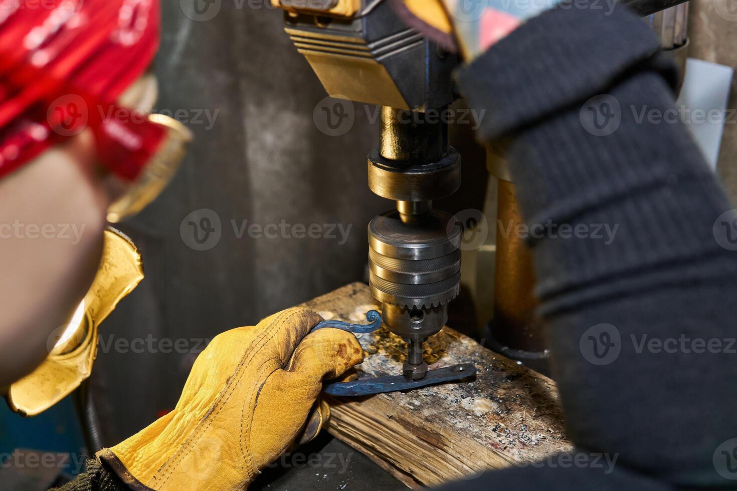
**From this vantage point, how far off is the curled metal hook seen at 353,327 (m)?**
0.621 metres

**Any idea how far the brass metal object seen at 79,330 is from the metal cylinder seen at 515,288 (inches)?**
12.0 inches

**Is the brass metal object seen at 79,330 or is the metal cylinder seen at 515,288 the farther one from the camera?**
the metal cylinder

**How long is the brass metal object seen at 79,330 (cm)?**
11.0 centimetres

